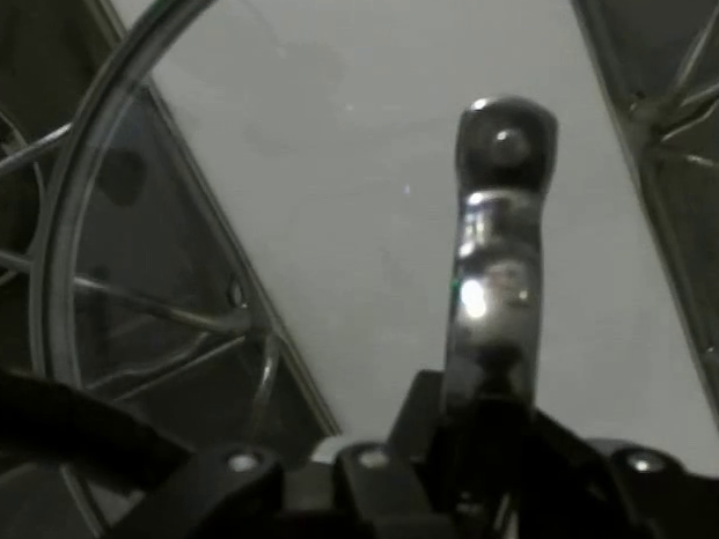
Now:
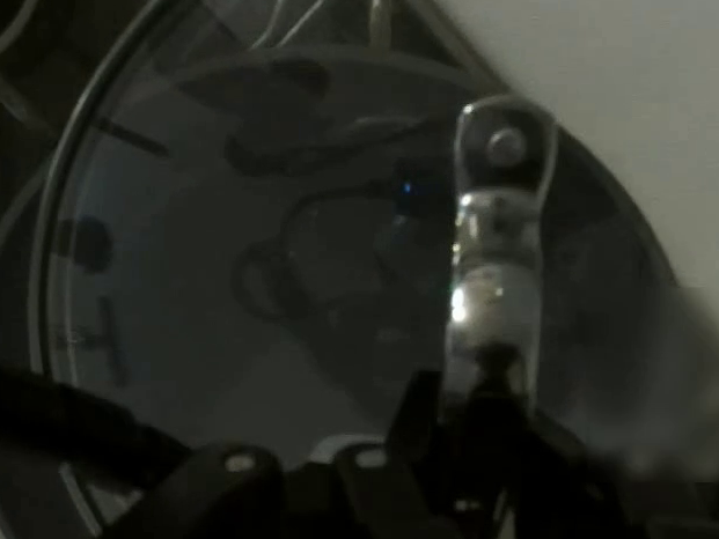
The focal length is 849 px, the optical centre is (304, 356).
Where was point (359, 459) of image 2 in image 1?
on the gripper
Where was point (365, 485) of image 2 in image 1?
on the gripper
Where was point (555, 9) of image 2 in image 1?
[379, 388]
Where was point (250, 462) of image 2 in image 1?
on the gripper
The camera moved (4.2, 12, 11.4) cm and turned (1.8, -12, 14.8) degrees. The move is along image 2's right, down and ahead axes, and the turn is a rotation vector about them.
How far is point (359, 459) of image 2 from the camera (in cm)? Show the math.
In image 1: it moves with the camera, so can't triangulate
Depth by eye ≈ 12.6 cm
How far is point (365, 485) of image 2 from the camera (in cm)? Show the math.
In image 1: it moves with the camera, so can't triangulate
Depth by eye ≈ 11.6 cm
